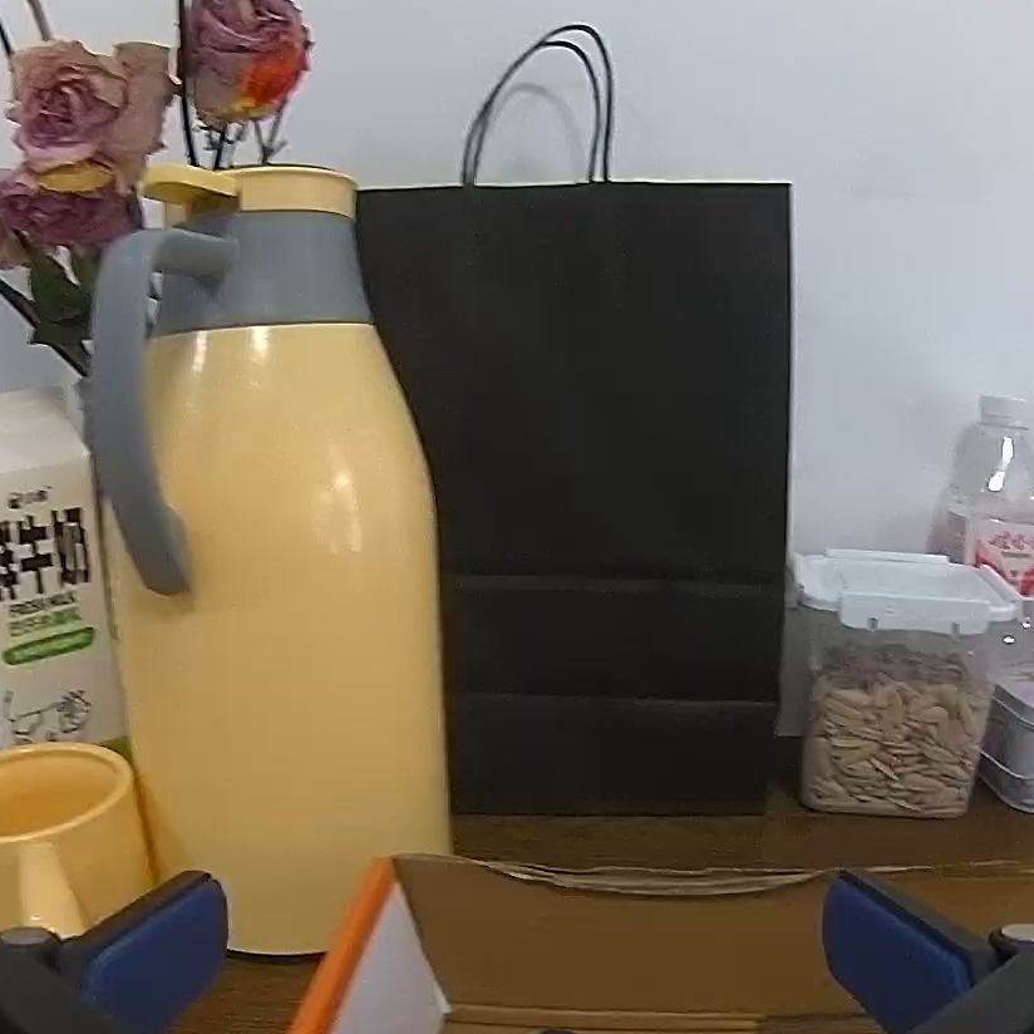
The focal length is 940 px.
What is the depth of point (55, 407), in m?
0.43
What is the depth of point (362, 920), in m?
0.27
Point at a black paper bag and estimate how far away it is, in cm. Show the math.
Position in the image: (597, 488)
Edge pixels: (574, 183), (574, 816)
Size in the image = 816 - 183 = 633 px
True size: about 32.9 cm
Distance from the camera = focal length * true size / size in the image = 940 * 32.9 / 633 = 48.9 cm
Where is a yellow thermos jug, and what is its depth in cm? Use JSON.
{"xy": [284, 589], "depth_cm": 33.0}
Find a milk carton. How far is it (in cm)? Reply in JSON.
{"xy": [31, 564], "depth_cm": 41.4}
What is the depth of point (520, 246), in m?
0.43
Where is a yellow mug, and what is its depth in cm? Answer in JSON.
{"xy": [31, 840], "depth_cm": 30.6}
